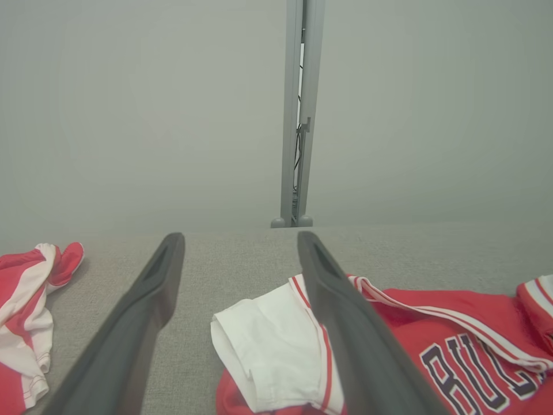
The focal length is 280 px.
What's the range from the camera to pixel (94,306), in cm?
30.2 centimetres

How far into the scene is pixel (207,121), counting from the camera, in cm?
65.8 centimetres

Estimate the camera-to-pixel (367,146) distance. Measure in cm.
73.5 centimetres

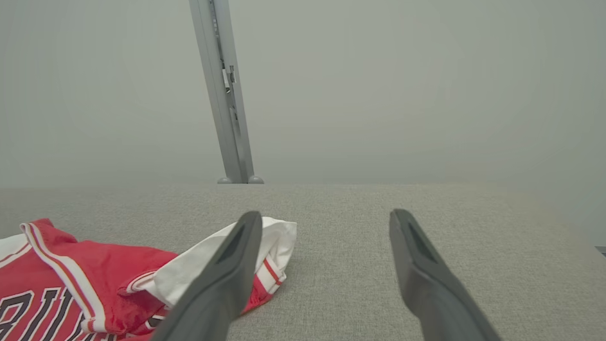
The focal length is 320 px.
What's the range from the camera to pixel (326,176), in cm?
78.1 centimetres

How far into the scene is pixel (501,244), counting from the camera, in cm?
32.6 centimetres

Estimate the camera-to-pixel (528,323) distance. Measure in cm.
23.5 centimetres

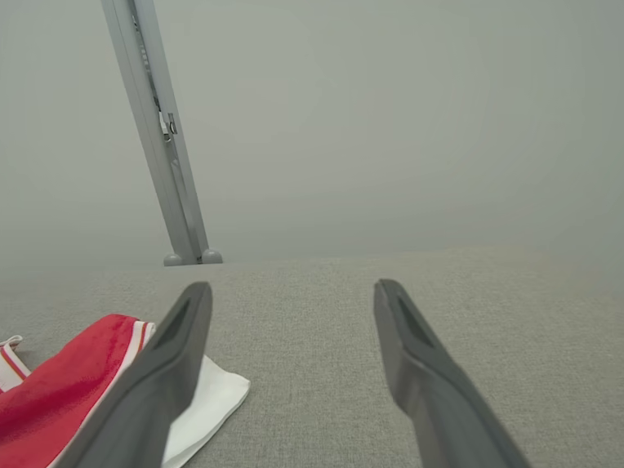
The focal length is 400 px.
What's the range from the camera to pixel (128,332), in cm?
30.3 centimetres

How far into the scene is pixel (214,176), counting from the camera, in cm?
72.6 centimetres

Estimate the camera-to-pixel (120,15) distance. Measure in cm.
61.2 centimetres

